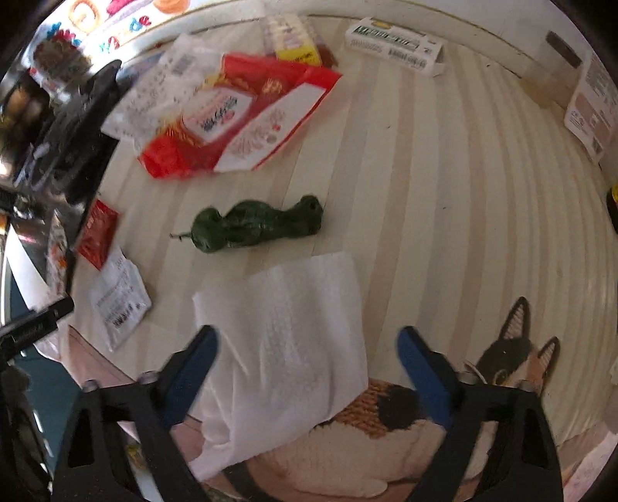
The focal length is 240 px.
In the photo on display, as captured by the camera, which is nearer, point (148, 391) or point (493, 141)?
point (148, 391)

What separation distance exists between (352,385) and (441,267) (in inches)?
3.80

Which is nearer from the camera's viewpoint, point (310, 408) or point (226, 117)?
point (310, 408)

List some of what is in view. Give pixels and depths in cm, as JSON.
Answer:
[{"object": "paper towel", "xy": [285, 347], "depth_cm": 13.7}, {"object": "table", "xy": [444, 185], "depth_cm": 14.8}]

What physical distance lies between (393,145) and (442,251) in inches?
3.38

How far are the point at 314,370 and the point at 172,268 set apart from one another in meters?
0.125

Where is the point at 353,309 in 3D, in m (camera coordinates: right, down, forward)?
(0.026, 0.028, 0.133)

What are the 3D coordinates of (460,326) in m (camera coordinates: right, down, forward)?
(0.106, 0.046, 0.135)

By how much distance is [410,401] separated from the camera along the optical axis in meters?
0.132

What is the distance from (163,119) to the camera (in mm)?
173

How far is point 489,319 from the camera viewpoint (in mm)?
132

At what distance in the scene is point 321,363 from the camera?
132 mm

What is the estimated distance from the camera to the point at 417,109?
0.517 ft

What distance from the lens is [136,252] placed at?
0.167 metres

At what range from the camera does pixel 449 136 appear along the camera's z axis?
152 mm

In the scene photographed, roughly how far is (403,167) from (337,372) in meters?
0.145

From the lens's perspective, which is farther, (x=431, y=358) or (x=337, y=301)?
(x=337, y=301)

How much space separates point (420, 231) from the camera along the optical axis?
146 mm
